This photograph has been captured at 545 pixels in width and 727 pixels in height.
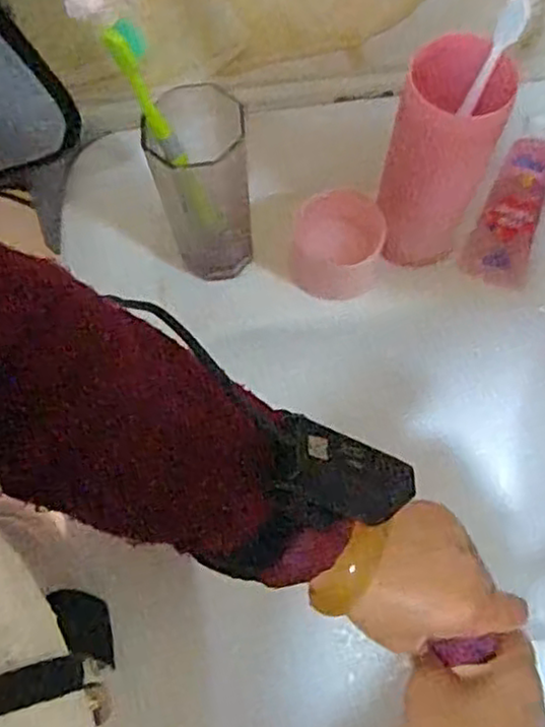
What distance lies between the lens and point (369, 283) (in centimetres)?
50.5

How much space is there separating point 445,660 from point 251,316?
0.847ft

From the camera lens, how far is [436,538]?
0.391 meters

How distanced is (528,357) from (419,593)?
0.734 ft

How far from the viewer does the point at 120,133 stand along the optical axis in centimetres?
54.5

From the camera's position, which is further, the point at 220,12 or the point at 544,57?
the point at 544,57

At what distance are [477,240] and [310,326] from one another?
0.135 m

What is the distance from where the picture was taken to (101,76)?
505 millimetres

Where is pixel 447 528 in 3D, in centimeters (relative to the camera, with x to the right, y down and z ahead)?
(9.7, 9.2, 40.0)

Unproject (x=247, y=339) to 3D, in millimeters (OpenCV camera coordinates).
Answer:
(-19, -18, 528)

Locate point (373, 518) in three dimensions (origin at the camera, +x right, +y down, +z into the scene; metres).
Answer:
(0.050, 0.076, 0.353)

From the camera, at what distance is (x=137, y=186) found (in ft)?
1.725

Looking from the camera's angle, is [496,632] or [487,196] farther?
[487,196]

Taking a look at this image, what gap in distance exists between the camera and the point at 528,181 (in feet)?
1.714

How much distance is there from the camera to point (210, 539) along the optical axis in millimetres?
354

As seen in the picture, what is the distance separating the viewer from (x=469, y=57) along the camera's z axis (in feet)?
1.347

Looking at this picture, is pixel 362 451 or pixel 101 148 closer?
pixel 362 451

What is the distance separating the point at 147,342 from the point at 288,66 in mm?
292

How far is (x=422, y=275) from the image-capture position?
20.26 inches

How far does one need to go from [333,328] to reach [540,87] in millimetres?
246

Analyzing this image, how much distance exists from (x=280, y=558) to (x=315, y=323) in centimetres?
21.0

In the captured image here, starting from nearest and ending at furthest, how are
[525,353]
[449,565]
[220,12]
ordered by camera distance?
1. [449,565]
2. [220,12]
3. [525,353]

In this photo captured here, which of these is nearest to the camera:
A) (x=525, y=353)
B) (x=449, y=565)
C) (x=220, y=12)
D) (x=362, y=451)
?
(x=362, y=451)
